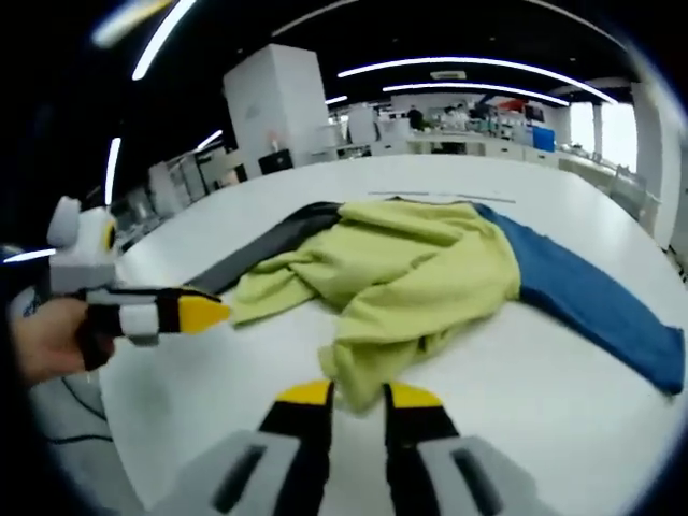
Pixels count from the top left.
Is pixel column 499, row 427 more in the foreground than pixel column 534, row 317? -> Yes
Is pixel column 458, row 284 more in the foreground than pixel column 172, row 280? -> Yes
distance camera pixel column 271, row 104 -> 205.4 centimetres
